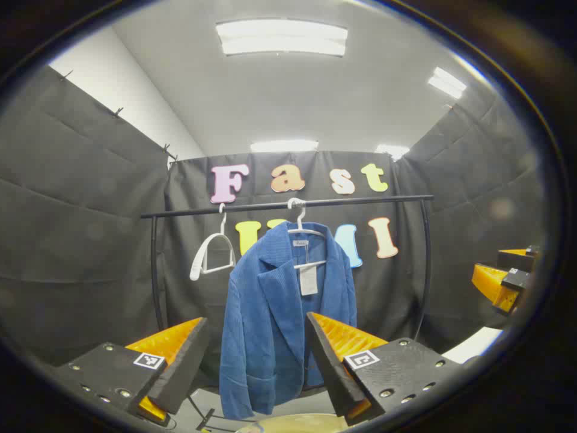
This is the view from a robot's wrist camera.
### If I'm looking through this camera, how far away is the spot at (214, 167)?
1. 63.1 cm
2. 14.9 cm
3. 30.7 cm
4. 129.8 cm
4.

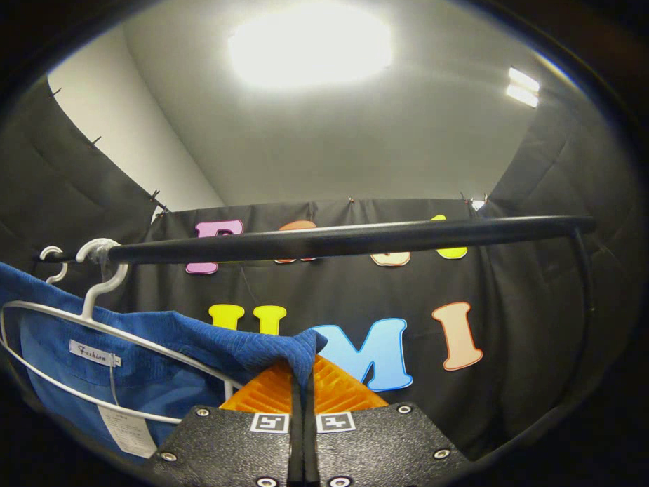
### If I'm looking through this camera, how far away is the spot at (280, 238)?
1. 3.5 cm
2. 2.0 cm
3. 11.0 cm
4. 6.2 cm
3.

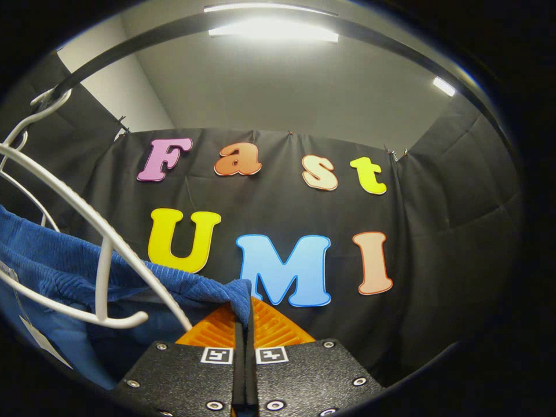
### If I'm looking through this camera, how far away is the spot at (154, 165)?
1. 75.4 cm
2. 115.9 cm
1.

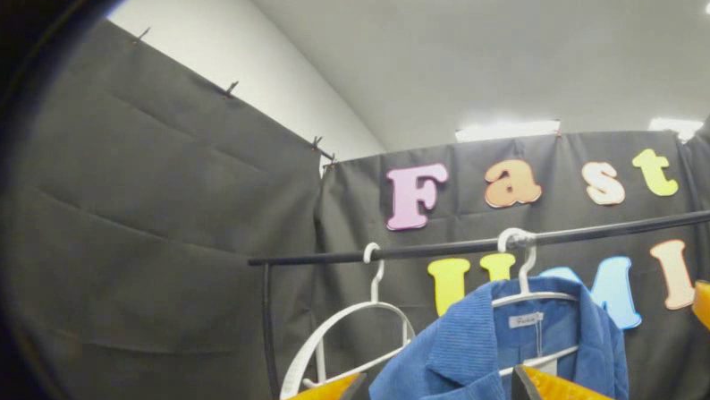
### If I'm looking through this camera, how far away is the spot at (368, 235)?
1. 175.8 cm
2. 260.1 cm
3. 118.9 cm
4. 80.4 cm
3.

